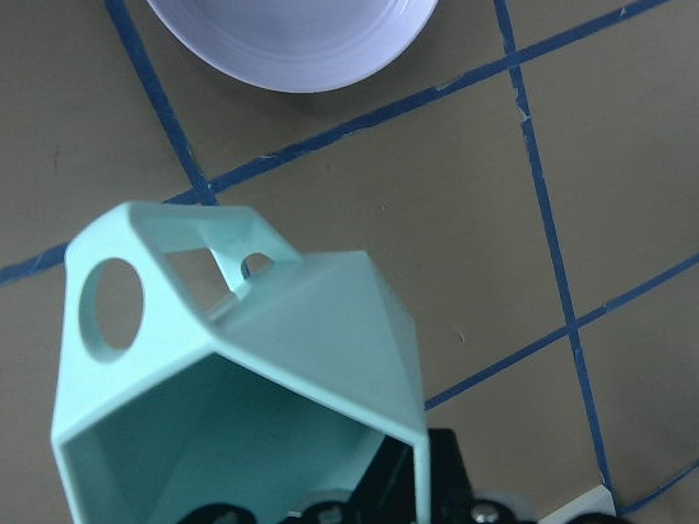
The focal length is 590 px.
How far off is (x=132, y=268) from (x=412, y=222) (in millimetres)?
201

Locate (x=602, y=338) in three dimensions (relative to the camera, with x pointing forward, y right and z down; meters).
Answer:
(0.541, 0.234, 0.071)

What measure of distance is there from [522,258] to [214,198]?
25.4 cm

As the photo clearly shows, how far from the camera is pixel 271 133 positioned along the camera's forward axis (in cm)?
39.5

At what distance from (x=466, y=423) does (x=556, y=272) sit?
0.15 m

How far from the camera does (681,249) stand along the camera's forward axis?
53.8 cm

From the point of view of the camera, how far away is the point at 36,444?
412mm

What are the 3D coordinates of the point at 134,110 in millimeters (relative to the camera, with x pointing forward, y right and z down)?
(366, -132, -93)

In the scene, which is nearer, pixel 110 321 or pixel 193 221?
pixel 193 221

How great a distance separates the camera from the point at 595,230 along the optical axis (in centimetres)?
50.2

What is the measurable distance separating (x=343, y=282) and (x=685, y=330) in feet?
1.71

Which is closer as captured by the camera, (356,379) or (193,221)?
(356,379)

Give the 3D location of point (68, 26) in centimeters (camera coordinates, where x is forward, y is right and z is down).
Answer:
(34.1, -16.1, -13.5)

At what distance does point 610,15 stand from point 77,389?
0.46 meters

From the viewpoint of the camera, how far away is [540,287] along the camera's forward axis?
503 mm

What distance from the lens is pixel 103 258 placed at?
0.15 metres

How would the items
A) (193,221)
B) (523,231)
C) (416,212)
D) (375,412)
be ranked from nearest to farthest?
(375,412) < (193,221) < (416,212) < (523,231)

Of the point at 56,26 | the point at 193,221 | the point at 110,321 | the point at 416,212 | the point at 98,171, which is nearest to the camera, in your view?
the point at 193,221

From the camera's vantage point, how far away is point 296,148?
1.323 ft

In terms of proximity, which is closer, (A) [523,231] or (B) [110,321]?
(B) [110,321]

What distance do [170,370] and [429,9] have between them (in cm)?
32.4

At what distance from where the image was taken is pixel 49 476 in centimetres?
42.1

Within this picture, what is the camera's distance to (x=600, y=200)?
19.45 inches
